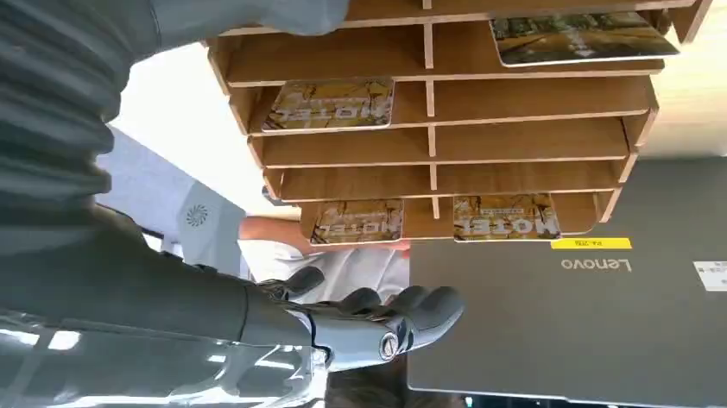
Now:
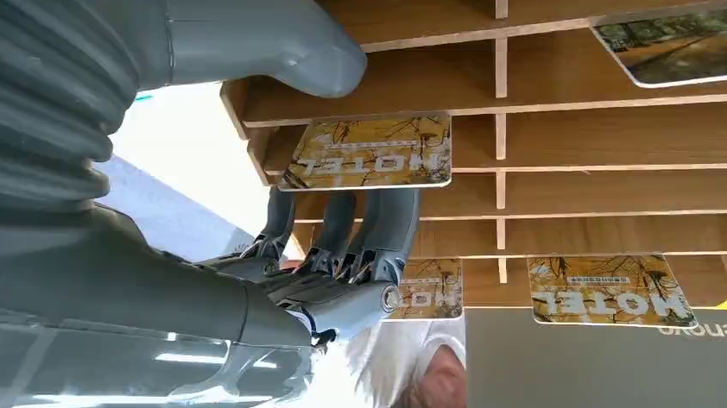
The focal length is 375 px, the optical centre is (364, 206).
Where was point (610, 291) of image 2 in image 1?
[508, 218]
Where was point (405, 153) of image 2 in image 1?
[358, 106]
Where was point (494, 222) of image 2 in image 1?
[428, 167]
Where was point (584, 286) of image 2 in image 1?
[491, 215]
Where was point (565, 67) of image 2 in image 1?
[476, 48]
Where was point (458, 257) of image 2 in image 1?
[400, 196]
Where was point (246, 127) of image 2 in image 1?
[230, 86]
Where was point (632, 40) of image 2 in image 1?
[509, 32]
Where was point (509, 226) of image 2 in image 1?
[440, 171]
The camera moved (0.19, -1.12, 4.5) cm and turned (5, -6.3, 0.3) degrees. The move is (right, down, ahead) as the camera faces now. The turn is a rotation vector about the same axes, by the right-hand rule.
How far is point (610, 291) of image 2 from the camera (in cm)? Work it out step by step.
In image 1: (508, 218)
Lens distortion: small
Corrected for the turn = (508, 218) rotated by (-5, 6.3, -0.3) degrees = (559, 252)
Shift in x = 559 - 610 = -51 px
Pixels from centre = 559 - 364 = 195 px
Depth = (focal length · move right - pixels from centre · move ahead) / shift = (375 · 0.19 - 195 · 4.5) / (-51) = (71.25 - 877.5) / (-51) = -806.25 / (-51) = 15.8 cm
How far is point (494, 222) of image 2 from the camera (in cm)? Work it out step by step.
In image 1: (428, 167)
Lens distortion: small
Corrected for the turn = (428, 167) rotated by (-5, 6.3, -0.3) degrees = (471, 199)
Shift in x = 471 - 494 = -23 px
Pixels from centre = 471 - 364 = 107 px
Depth = (focal length · move right - pixels from centre · move ahead) / shift = (375 · 0.19 - 107 · 4.5) / (-23) = (71.25 - 481.5) / (-23) = -410.25 / (-23) = 17.8 cm
